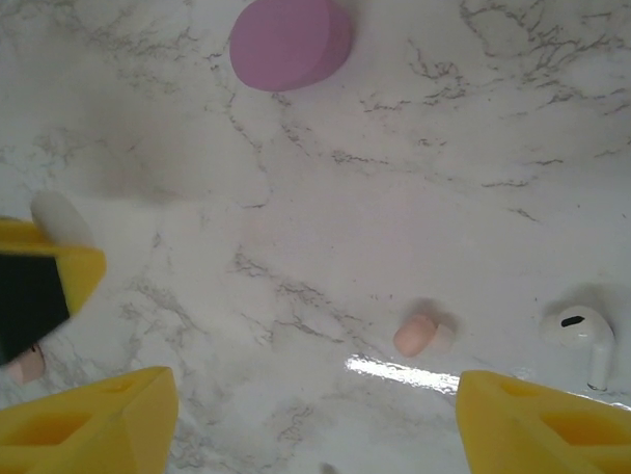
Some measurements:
Question: Viewed from the camera, which direction does the white earbud at x=583, y=337 move if it trades places with the peach-pink earbud at x=418, y=335: left or right?
Answer: left

Question: Suppose the white earbud at x=583, y=337 was the goal and the gripper had been traveling to the right as the camera sees it. Has it stopped short or overshot?
Answer: stopped short

